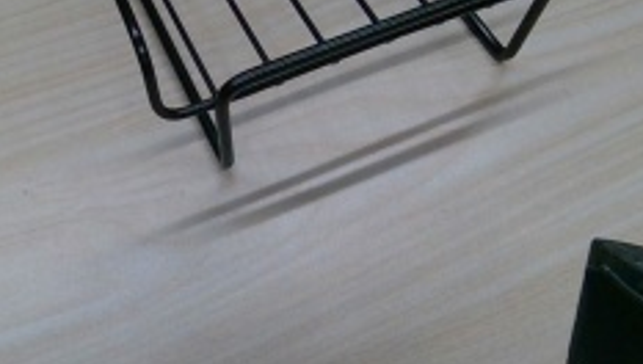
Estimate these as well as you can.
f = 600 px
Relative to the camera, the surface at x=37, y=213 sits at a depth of 18.3 centimeters.
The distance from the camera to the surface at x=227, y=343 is 17.0 centimeters.
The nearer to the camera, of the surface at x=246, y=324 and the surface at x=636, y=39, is the surface at x=246, y=324.
